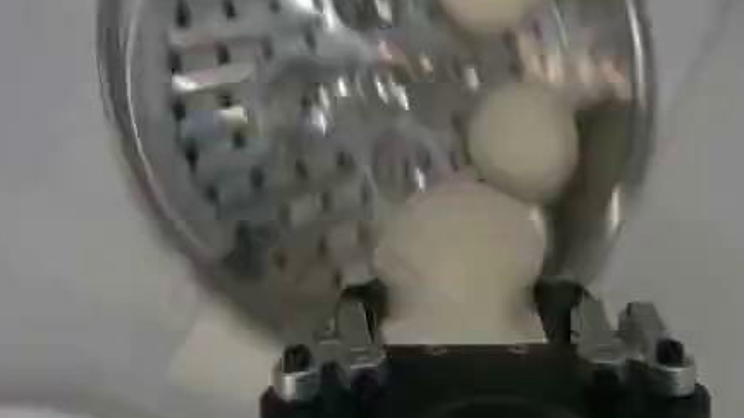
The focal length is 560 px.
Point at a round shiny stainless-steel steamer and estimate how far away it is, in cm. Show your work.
Location: (298, 79)
Edges: (110, 114), (639, 8)
Span in the image = √((639 − 110)² + (114 − 8)²) = 540 px
Actual span ≈ 29.4 cm
Depth = focal length × actual span / span in the image = 560 × 29.4 / 540 = 30.5 cm
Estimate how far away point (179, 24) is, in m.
0.290
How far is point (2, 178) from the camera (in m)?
0.377
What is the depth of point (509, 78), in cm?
37.0
